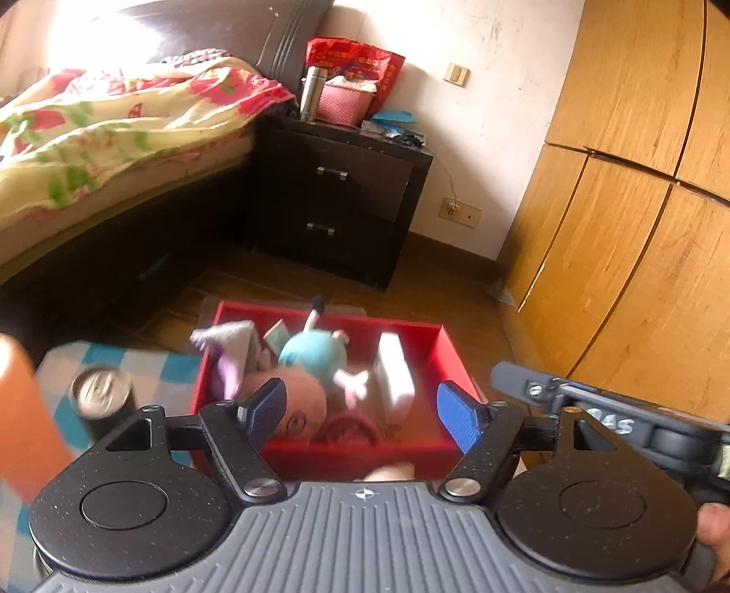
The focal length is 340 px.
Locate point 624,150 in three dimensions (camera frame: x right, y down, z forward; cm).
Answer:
(63.1, -38.1, 58.0)

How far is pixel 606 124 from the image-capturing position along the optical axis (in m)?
0.659

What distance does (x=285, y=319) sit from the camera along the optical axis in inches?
14.52

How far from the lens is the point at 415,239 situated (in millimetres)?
1386

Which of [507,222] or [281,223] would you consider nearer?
[281,223]

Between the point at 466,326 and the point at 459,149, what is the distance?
26.95 inches

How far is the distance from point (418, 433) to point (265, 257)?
2.956 feet

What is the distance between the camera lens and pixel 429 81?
3.520ft

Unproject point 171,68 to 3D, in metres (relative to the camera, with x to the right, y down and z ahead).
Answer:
(-0.681, -0.844, 0.837)

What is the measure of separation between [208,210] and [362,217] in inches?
17.64

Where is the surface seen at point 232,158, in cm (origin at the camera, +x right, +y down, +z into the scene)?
(-37.0, -41.7, 84.6)

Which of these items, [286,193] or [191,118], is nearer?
[191,118]

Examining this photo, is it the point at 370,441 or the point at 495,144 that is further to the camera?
the point at 495,144

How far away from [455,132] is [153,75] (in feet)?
3.805

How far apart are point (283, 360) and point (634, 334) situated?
2.012ft

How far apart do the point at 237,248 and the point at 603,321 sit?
1.098m

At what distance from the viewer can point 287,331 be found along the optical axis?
0.354 metres

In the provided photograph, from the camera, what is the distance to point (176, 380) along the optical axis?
1.065ft

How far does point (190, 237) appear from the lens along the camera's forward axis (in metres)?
0.782

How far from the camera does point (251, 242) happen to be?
110.4 centimetres

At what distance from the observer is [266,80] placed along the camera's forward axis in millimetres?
906

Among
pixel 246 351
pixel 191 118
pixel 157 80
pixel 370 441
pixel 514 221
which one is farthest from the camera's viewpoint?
pixel 514 221

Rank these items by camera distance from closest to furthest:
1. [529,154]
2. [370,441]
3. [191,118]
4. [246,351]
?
[246,351] < [370,441] < [191,118] < [529,154]
